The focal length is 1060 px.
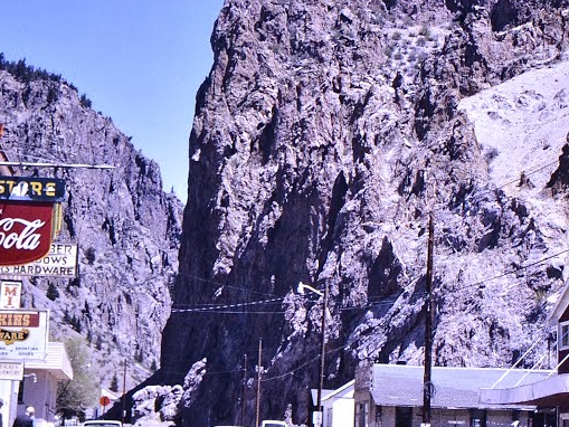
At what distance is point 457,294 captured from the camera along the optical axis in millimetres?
73273

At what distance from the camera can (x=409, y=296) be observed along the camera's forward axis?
7862 cm

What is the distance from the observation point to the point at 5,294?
41198 mm

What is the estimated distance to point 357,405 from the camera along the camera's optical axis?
217 feet

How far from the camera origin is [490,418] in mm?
54398

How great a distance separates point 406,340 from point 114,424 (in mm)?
39303

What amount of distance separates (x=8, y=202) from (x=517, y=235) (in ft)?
195

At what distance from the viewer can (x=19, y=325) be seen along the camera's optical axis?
2484cm

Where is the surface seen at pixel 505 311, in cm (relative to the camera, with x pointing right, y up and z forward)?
(1476, -653, 7008)

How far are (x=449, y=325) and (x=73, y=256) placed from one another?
42762 mm

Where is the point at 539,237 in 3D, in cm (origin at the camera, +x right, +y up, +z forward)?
(1787, -169, 7347)

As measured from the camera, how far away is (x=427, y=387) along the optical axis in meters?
36.0

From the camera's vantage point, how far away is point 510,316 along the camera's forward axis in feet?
229

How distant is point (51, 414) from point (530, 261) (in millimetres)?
35504

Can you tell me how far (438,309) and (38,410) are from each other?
27.1 meters

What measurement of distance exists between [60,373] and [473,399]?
24249 millimetres

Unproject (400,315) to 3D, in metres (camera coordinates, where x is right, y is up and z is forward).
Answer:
(8.58, -7.53, 77.95)

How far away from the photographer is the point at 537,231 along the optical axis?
2907 inches
